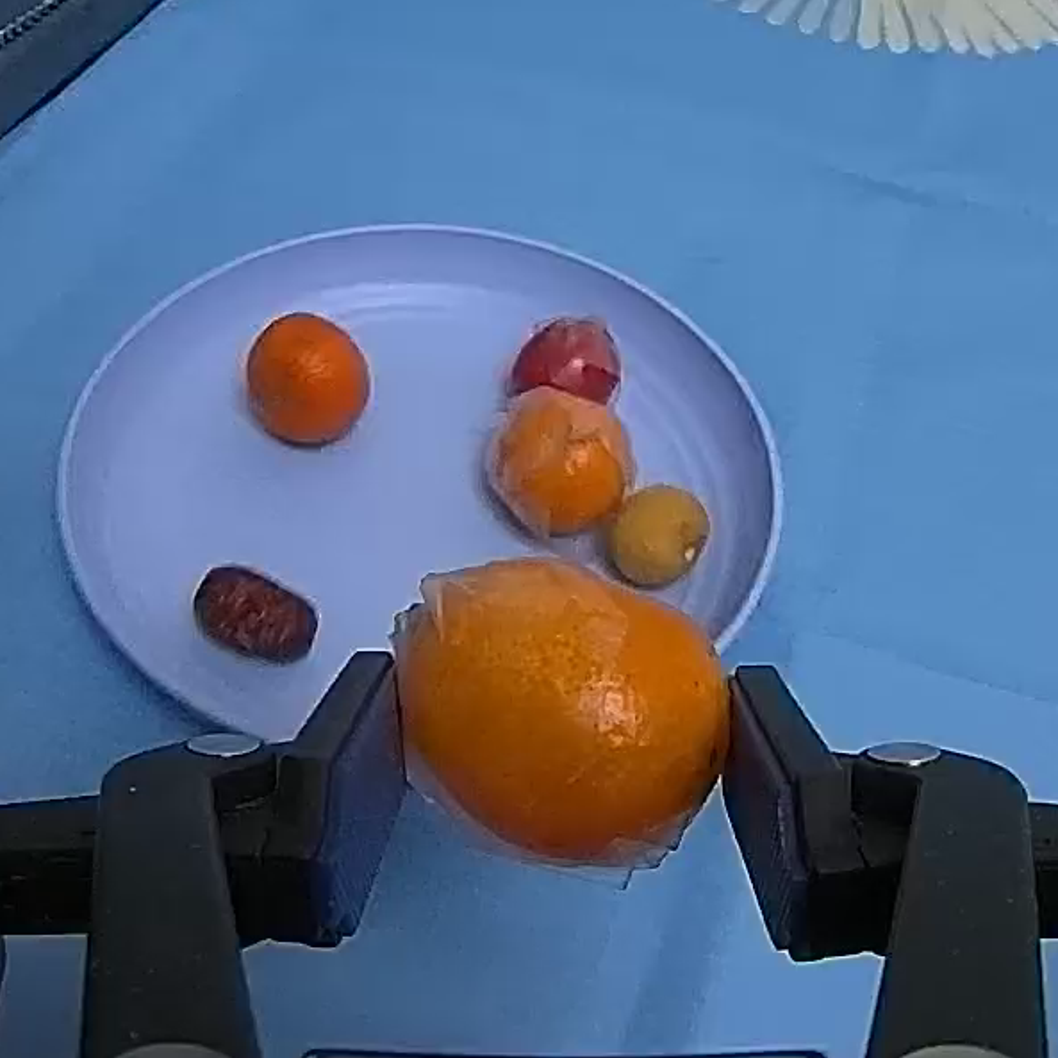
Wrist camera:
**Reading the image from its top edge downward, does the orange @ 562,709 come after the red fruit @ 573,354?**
yes

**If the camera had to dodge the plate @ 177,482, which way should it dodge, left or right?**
right

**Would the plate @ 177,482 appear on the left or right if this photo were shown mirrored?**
right

